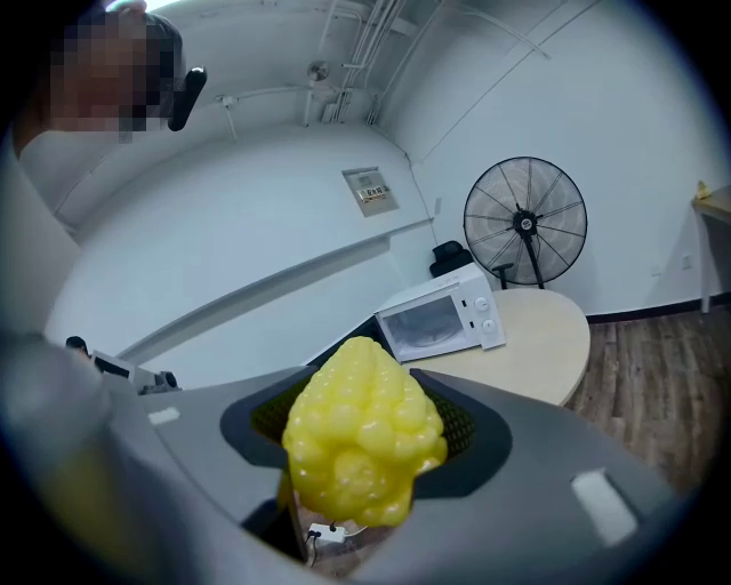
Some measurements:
**Question:** Which one's further back, the point at <321, 291> or the point at <406, 162>?
**Answer:** point at <406, 162>

**Question:** What is the depth value of the point at <259, 387> in m?
**Answer:** 0.07

**Question:** From the camera's point of view, is the point at <516, 347> or the point at <282, 177> farther away?
**Answer:** point at <282, 177>

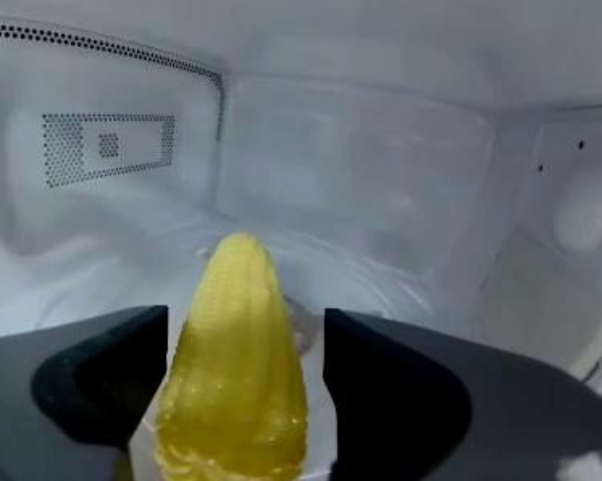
**Question:** Which one's further back, the point at <297, 220> or the point at <52, 83>?
**Answer:** point at <297, 220>

**Question:** What is the depth value of the point at <173, 134> in m?
**Answer:** 0.22

**Question:** From the camera's point of view, is the point at <228, 2> or the point at <268, 15> farther away?
**Answer:** point at <268, 15>

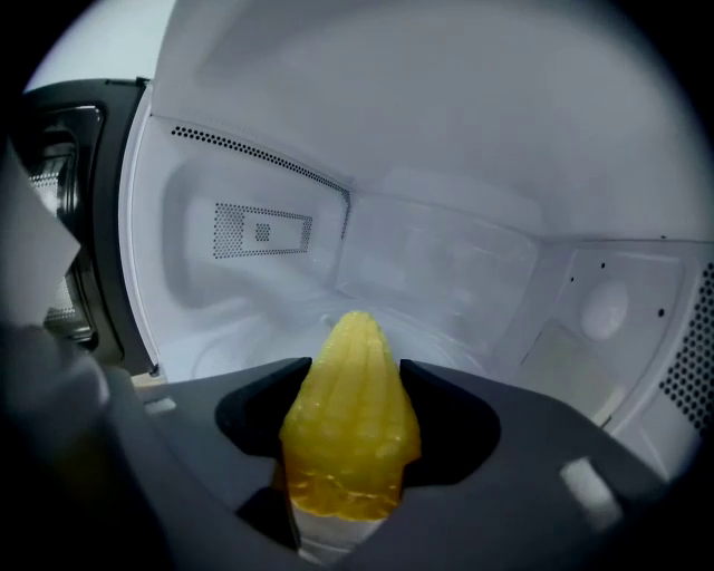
**Question:** Which one's further back, the point at <338, 238> or the point at <434, 273>?
**Answer:** point at <338, 238>

**Question:** What is the depth value of the point at <440, 361> in m?
**Answer:** 0.17

**Question:** From the camera's point of view, is the point at <316, 346> or the point at <407, 185> farther away?
**Answer:** point at <407, 185>

